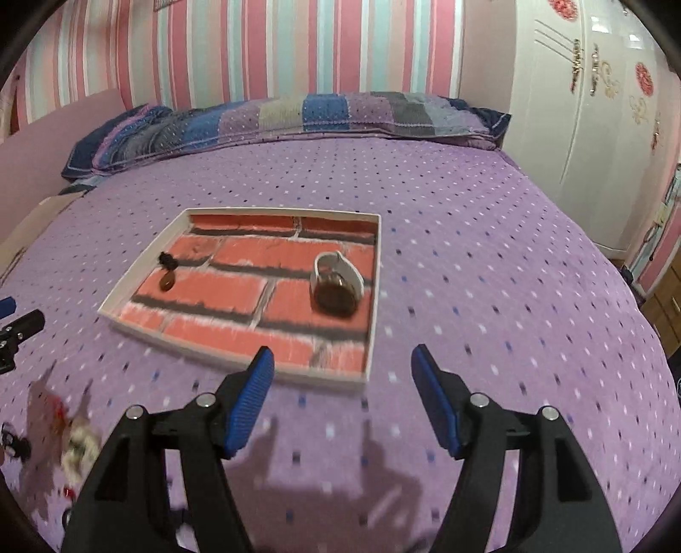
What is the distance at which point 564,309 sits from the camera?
0.26m

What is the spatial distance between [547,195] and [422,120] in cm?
72.9

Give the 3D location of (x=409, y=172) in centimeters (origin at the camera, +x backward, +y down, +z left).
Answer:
(-58.1, -25.6, -16.5)

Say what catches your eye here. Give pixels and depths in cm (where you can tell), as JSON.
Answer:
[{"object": "white-strapped watch", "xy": [336, 282], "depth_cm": 24.7}, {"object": "white wardrobe", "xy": [596, 106]}, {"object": "shallow white-rimmed tray", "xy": [238, 361], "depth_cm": 20.1}, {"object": "dark cord", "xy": [167, 280]}, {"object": "striped patchwork pillow", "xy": [294, 114], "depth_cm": 80.5}]

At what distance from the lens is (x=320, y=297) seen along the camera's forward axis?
257 mm

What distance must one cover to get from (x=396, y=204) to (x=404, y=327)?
26.3 cm

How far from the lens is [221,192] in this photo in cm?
50.7

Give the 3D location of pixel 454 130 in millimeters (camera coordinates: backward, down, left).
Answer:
(-831, -578, -441)

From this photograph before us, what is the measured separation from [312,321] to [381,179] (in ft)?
1.33

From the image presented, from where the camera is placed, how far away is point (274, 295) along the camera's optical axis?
0.29 m

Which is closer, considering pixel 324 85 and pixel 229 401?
pixel 229 401

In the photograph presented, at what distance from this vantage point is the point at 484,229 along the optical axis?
0.39 metres

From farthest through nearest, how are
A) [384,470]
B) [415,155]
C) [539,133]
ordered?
[539,133]
[415,155]
[384,470]

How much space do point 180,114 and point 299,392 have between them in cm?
159.4

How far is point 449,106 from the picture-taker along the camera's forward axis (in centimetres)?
97.8

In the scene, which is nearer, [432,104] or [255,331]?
[255,331]

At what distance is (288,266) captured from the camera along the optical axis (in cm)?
32.9

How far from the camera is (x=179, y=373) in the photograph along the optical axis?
0.708 ft
